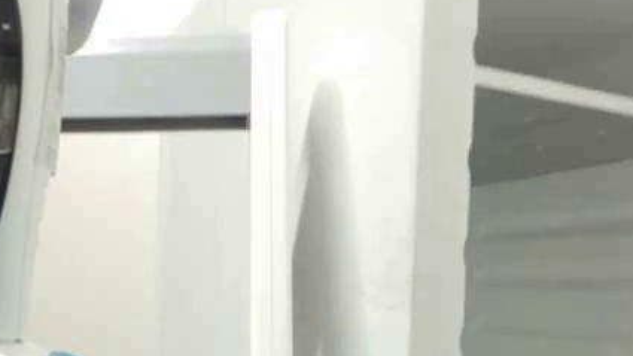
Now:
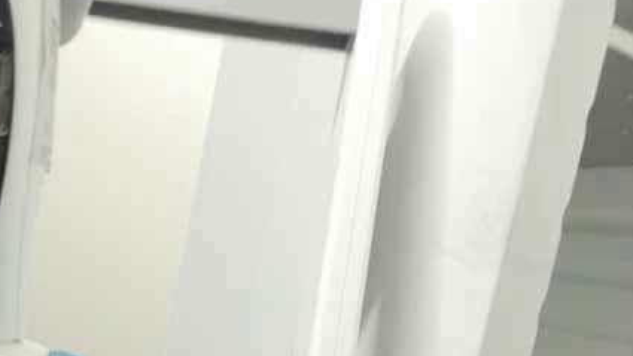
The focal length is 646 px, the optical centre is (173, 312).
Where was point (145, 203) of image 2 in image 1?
[126, 265]
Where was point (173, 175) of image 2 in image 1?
[149, 234]
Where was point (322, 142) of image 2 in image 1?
[251, 204]
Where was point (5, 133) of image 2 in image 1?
moved
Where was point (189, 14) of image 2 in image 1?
[99, 120]
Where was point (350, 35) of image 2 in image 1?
[247, 114]
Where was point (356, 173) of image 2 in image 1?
[267, 241]
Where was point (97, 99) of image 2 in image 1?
[66, 175]
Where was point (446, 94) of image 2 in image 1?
[343, 153]
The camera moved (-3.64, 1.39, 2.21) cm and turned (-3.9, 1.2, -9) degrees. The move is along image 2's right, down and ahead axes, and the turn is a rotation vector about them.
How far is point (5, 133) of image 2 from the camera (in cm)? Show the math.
Match in image 1: it moved, so can't triangulate
Depth by eye ≈ 11.0 cm
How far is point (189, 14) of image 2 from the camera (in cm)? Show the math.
Match in image 1: (99, 120)
Lens distortion: small
Corrected for the turn = (99, 120) rotated by (3.9, -1.2, 9) degrees = (119, 60)
Parallax in x = 119 − 189 = -70 px
Pixels from centre = 119 − 173 = -54 px
Depth = (focal length × move right − pixels from centre × move ahead) / parallax = (646 × (-3.64) − (-54) × 2.21) / (-70) = (-2351.44 − (-119.34)) / (-70) = -2232.1 / (-70) = 31.9 cm
